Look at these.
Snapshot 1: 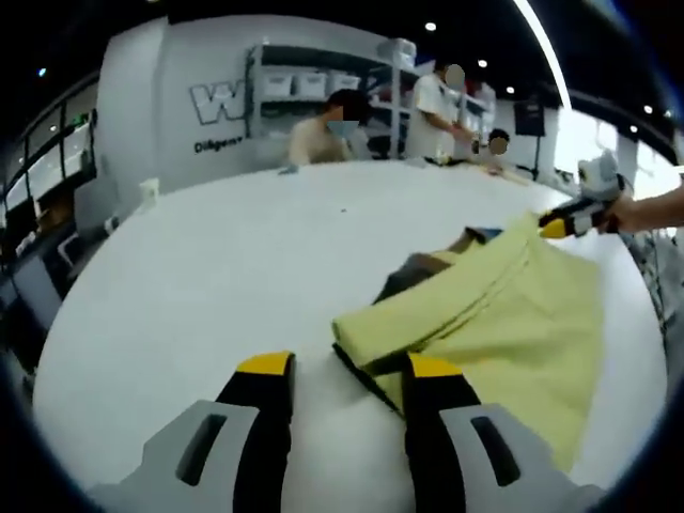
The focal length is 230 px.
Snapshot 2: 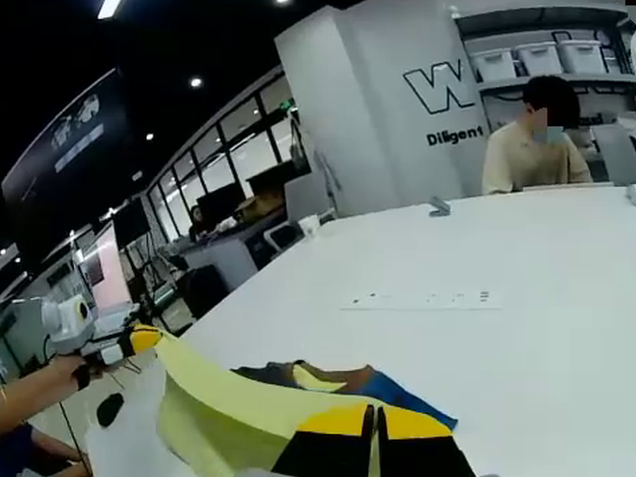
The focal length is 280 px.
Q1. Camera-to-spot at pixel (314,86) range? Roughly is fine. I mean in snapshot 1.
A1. In camera coordinates, the spot at pixel (314,86) has a depth of 1.7m.

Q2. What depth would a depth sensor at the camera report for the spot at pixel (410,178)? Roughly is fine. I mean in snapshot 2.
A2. In camera coordinates, the spot at pixel (410,178) has a depth of 2.6m.

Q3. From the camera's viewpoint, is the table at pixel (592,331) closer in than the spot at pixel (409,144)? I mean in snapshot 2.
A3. Yes

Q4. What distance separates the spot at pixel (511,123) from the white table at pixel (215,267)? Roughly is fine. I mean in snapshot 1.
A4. The real-world distance between the spot at pixel (511,123) and the white table at pixel (215,267) is approximately 5.6m.

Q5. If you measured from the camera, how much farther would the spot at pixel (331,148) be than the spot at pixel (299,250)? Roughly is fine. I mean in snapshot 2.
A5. The depth of the spot at pixel (331,148) exceeds that of the spot at pixel (299,250) by 1.7m.

